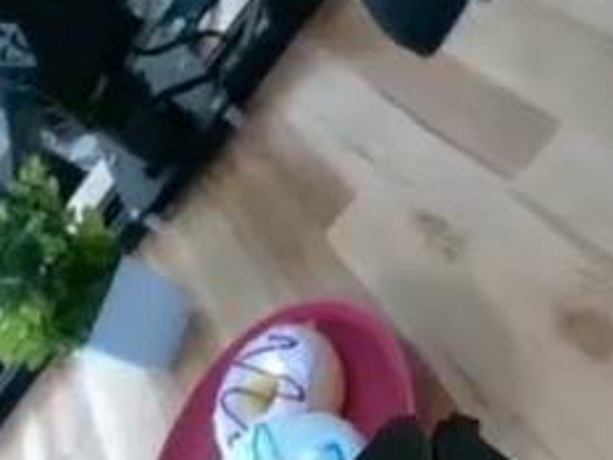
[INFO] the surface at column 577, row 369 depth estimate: 35.1 centimetres
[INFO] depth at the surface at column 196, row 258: 64.5 centimetres
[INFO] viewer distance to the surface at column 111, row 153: 74.2 centimetres
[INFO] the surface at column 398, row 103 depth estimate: 54.9 centimetres
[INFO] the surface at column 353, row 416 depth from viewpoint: 42.5 centimetres
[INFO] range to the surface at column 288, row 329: 45.9 centimetres
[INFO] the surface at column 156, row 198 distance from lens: 70.0 centimetres
